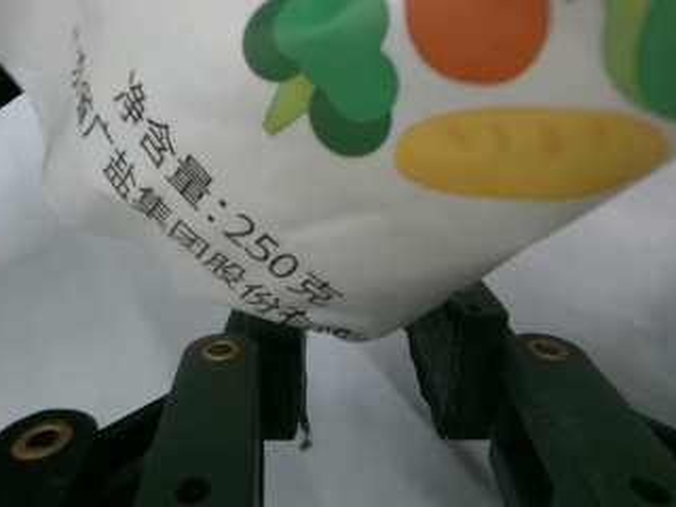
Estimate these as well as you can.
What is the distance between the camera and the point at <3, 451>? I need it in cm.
5.4 cm
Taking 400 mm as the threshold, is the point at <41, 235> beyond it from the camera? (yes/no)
No
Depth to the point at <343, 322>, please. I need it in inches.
2.5 in
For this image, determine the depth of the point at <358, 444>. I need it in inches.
4.4 in
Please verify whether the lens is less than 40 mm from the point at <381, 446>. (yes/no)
No
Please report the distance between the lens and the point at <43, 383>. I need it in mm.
156 mm
